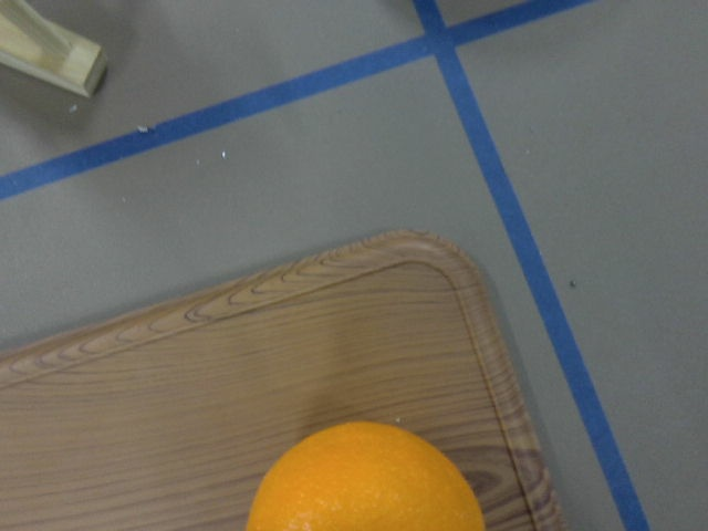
**What is the depth value of the point at (x=200, y=245)?**
22.3cm

**what is distance between the point at (x=90, y=336) and the point at (x=268, y=413)**
7.8cm

**Guess how far the point at (x=596, y=200) is from the lens.**
22.5cm

**Depth reading at the point at (x=365, y=166)?**
22.7cm

